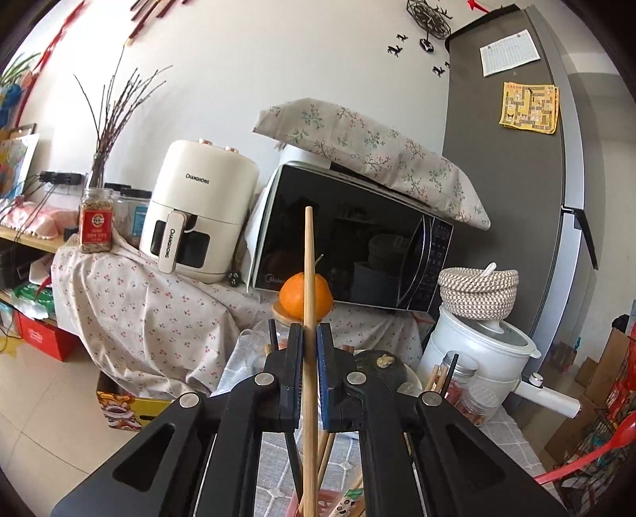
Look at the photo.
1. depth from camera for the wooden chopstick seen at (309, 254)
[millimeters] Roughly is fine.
Close to 176 millimetres.
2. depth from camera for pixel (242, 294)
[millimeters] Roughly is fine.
Close to 500 millimetres.
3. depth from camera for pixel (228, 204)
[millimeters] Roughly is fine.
Close to 482 millimetres.
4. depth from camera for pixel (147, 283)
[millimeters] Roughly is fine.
Close to 414 millimetres.
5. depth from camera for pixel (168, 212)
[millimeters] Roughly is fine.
Close to 431 millimetres.
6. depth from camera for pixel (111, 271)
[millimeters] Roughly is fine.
Close to 387 millimetres.
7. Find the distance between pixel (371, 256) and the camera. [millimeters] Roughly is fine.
Pixel (371, 256) sits about 525 millimetres away.
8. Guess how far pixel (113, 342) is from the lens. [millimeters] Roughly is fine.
384 millimetres or so.
